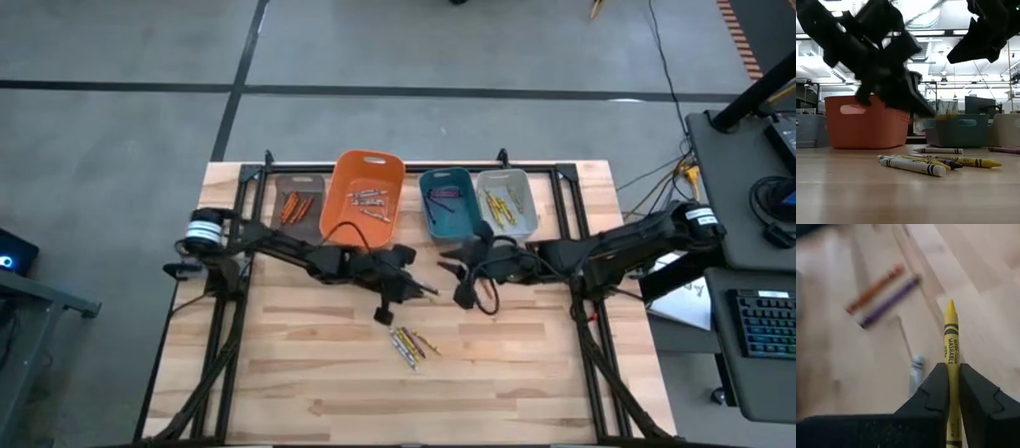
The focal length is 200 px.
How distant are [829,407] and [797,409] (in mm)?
38

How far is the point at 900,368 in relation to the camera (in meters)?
0.194

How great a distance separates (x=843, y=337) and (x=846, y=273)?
11.3cm

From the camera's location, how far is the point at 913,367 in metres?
0.185

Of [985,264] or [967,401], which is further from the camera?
[985,264]

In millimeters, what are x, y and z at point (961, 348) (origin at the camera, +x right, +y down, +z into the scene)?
(49, 12, 179)

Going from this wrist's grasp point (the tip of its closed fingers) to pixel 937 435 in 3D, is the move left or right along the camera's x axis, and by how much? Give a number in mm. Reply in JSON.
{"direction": "left", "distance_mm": 20}

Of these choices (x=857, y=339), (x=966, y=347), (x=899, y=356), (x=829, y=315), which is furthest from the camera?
(x=829, y=315)

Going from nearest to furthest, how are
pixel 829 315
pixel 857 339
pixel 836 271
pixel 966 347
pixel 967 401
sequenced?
pixel 967 401, pixel 966 347, pixel 857 339, pixel 829 315, pixel 836 271

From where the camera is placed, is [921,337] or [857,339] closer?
[921,337]

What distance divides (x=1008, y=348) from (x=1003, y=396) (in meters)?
0.111

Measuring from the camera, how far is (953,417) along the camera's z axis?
88mm

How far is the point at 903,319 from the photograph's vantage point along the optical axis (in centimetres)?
22.3

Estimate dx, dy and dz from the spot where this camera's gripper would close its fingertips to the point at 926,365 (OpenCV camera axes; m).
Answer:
(-0.008, 0.007, 0.078)

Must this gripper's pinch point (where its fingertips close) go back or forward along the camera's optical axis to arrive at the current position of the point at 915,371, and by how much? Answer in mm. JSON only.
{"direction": "forward", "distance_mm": 75}

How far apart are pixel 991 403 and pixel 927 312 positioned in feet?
0.526

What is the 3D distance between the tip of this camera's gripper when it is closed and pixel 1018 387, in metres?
0.074

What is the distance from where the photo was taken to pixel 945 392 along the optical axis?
71 mm

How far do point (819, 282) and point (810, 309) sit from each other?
51 millimetres

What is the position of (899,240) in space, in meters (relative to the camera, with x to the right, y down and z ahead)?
(-0.012, -0.140, 0.301)

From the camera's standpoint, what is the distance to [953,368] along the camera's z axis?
9.6 centimetres

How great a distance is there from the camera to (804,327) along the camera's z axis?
279 mm

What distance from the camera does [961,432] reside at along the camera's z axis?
0.086 m

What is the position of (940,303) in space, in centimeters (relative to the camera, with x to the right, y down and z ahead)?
(3.5, -3.5, 21.5)

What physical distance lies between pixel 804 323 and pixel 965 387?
259 millimetres

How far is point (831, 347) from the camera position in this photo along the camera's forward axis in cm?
24.2

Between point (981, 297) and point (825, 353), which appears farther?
point (825, 353)
